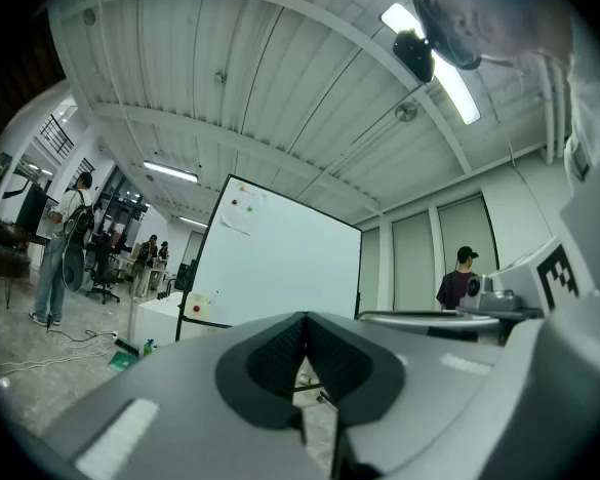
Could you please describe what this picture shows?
It is a wide-angle view past a gripper's dark ridged fingers into a bright indoor workspace, with a large whiteboard in the middle and several people around the room.
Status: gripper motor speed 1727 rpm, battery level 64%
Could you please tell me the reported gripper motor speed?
The gripper motor speed is 1727 rpm.
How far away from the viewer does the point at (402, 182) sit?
2.0 meters.
